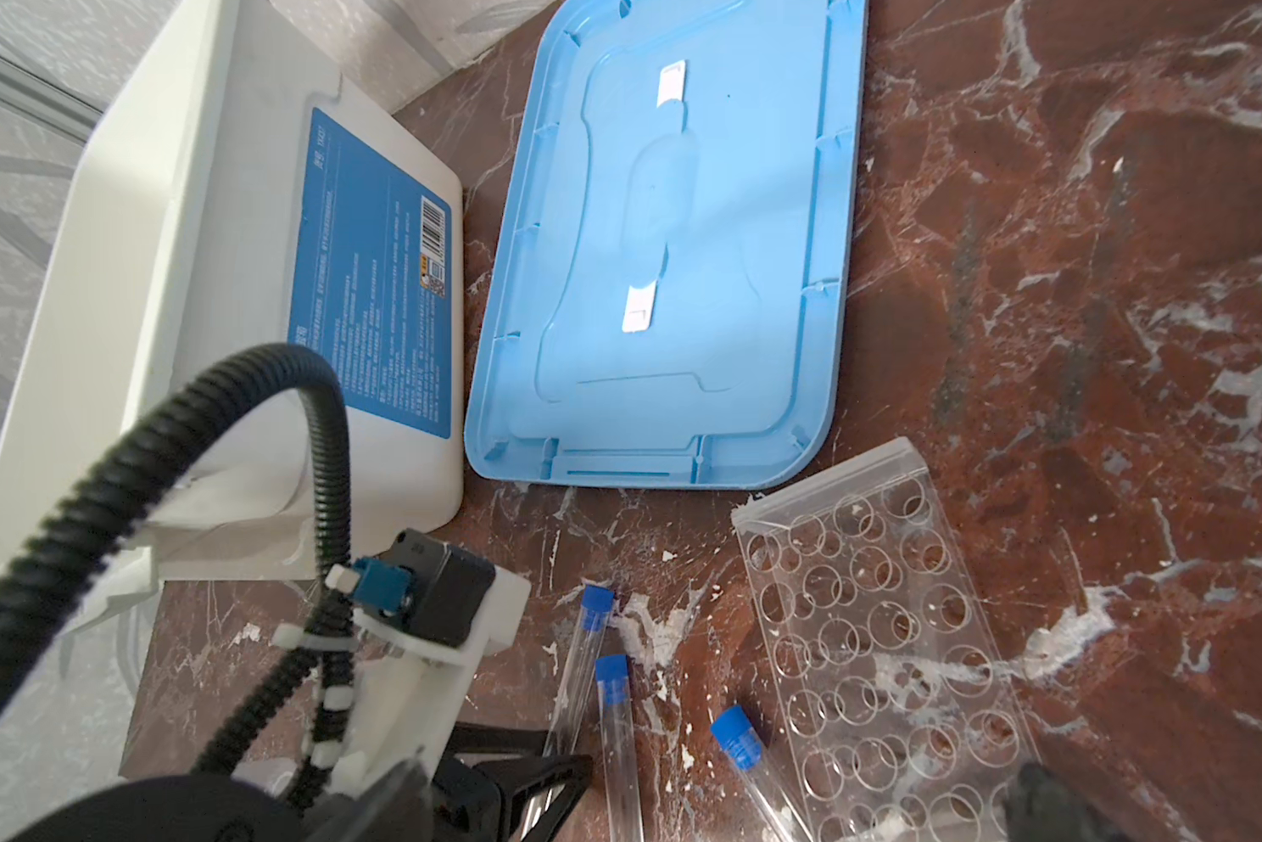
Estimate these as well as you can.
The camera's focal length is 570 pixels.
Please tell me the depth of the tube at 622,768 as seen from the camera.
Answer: 278 mm
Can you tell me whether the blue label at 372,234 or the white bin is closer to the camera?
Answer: the white bin
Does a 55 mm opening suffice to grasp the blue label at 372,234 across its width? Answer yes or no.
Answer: no
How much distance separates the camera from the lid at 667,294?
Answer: 320 mm
